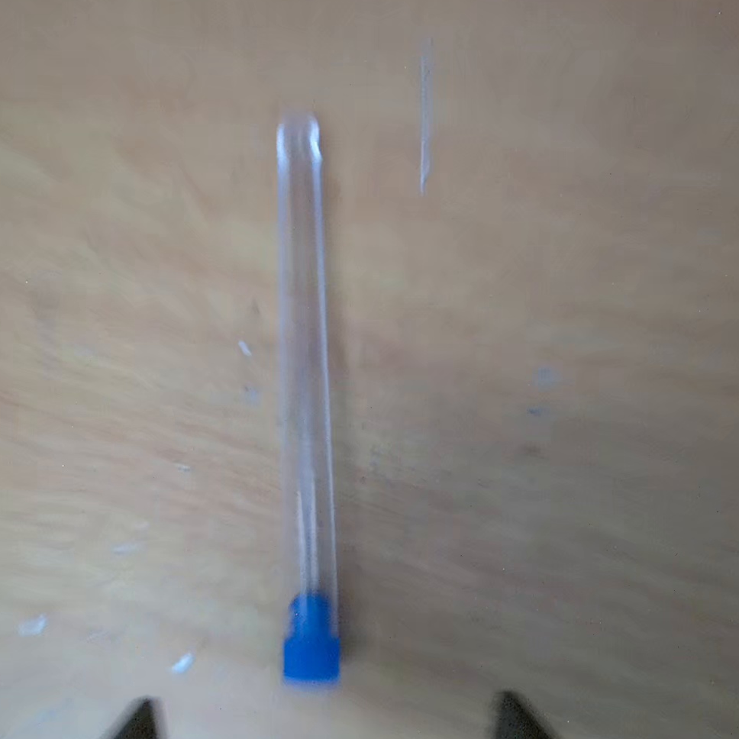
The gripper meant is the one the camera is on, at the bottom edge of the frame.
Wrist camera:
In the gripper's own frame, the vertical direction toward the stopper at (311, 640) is down.
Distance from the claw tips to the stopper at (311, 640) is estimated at 0.043 meters.
